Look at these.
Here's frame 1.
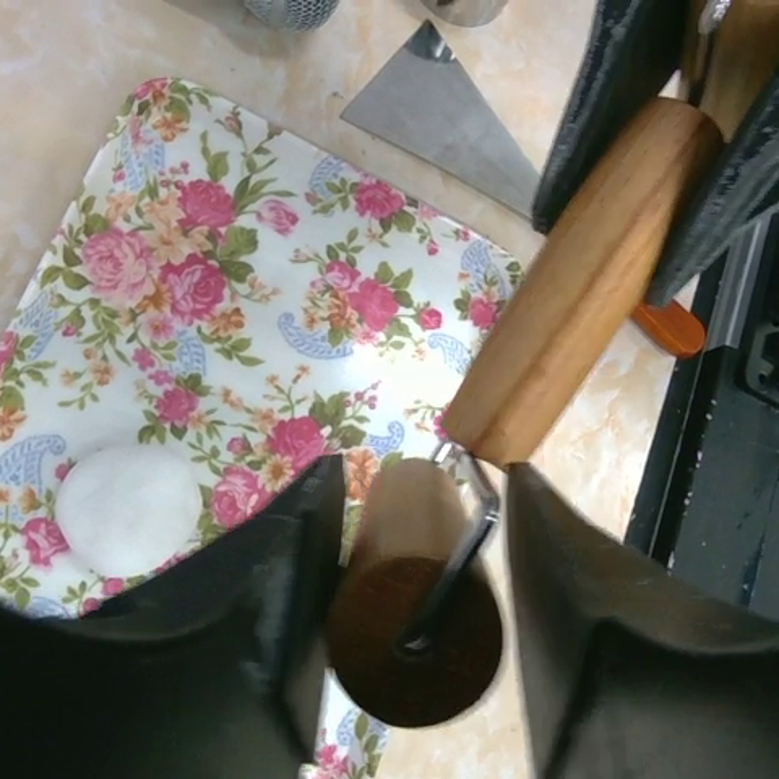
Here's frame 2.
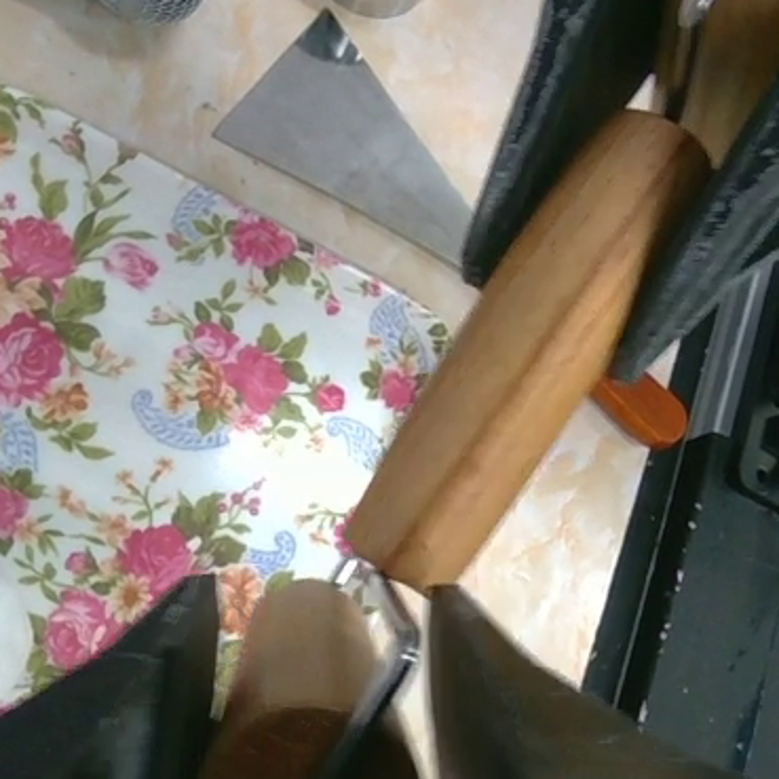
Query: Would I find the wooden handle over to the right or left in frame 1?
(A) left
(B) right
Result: (B)
